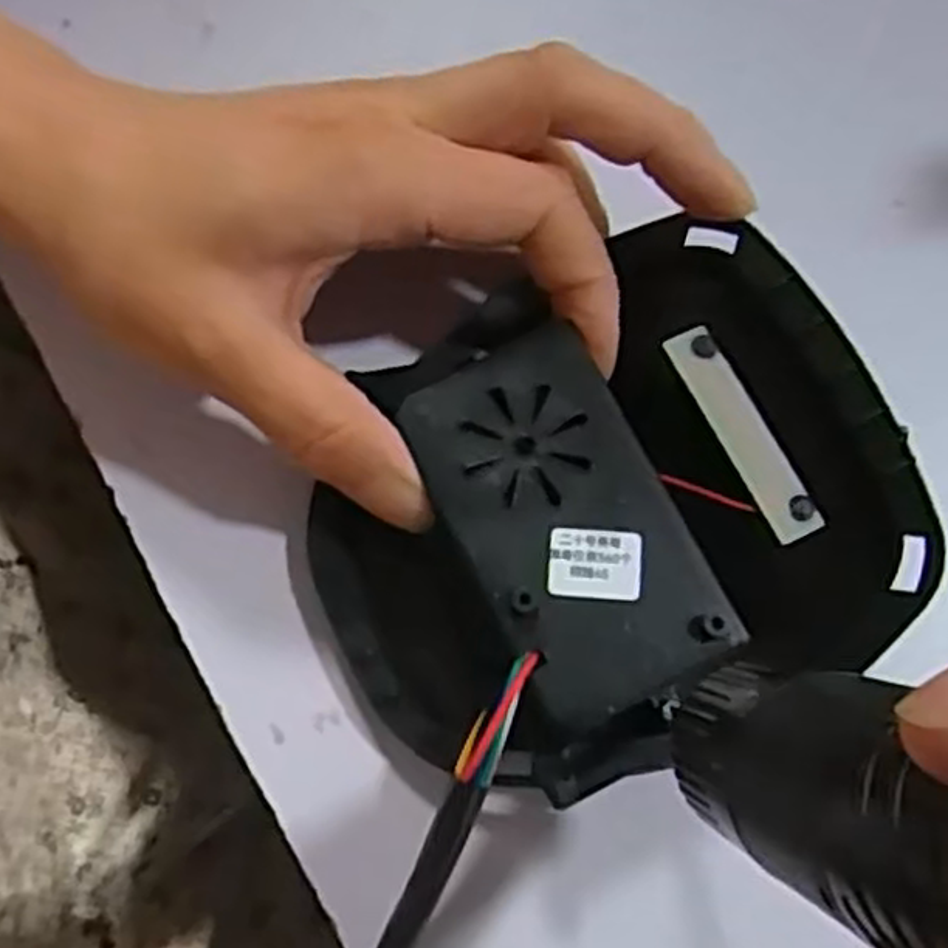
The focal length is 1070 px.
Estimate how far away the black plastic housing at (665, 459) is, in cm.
24.7
